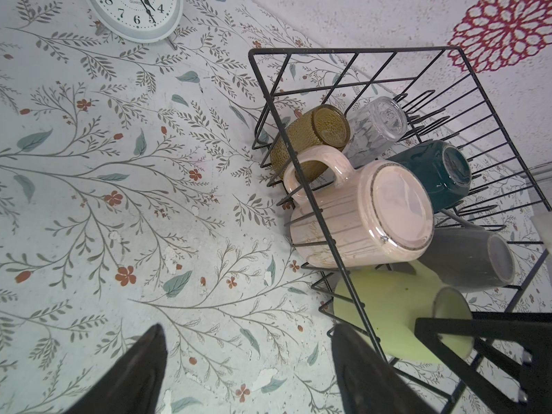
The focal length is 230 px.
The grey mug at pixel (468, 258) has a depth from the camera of 28 centimeters.
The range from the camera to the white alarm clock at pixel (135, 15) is 24 centimeters.
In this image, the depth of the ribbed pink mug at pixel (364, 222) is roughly 20 centimeters.
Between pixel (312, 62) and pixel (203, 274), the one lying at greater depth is pixel (312, 62).
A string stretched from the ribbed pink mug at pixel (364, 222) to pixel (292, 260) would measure 12 centimeters.
